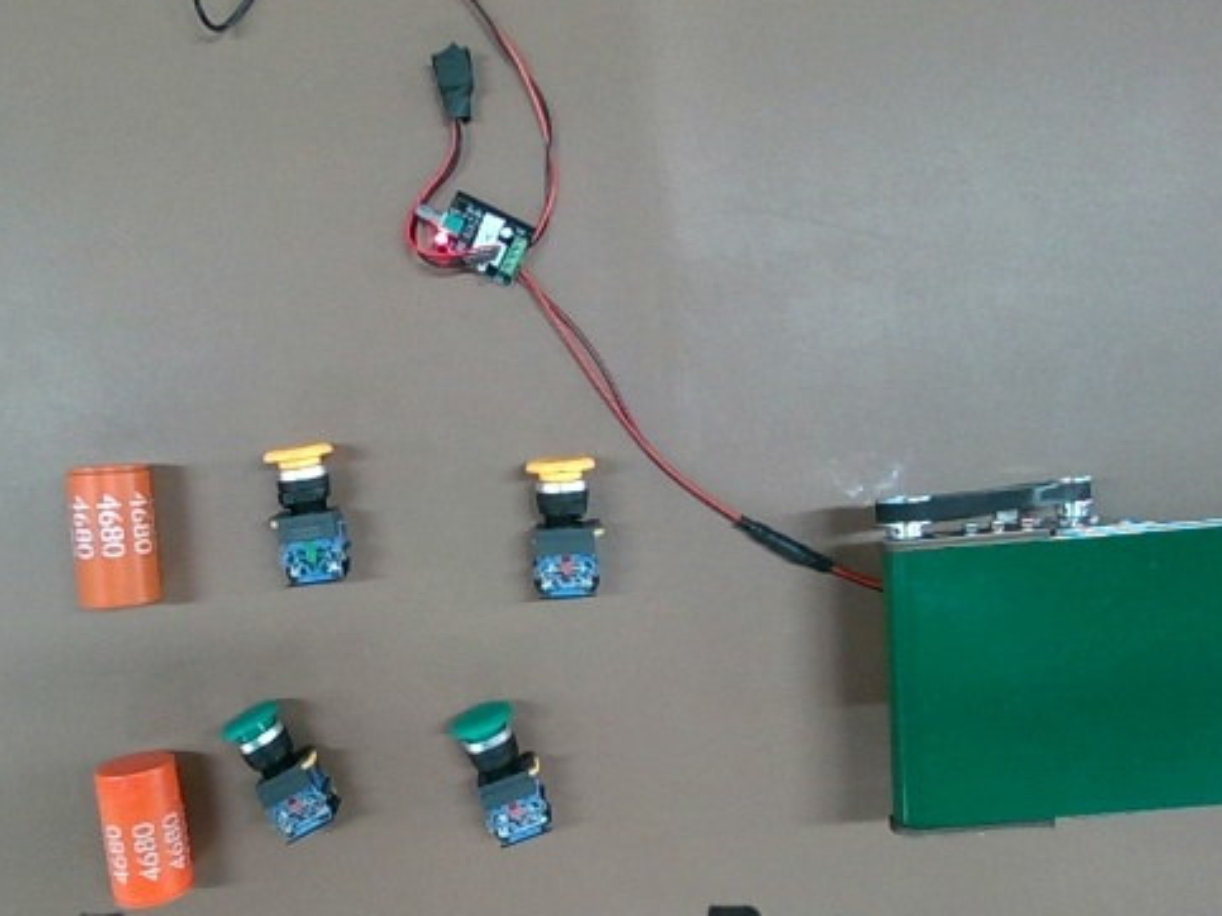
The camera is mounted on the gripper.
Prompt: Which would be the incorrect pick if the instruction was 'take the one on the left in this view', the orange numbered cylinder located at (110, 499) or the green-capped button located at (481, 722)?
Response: The green-capped button

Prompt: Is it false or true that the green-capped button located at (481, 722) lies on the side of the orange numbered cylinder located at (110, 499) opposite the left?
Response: True

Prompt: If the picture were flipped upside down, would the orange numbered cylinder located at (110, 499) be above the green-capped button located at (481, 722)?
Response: No

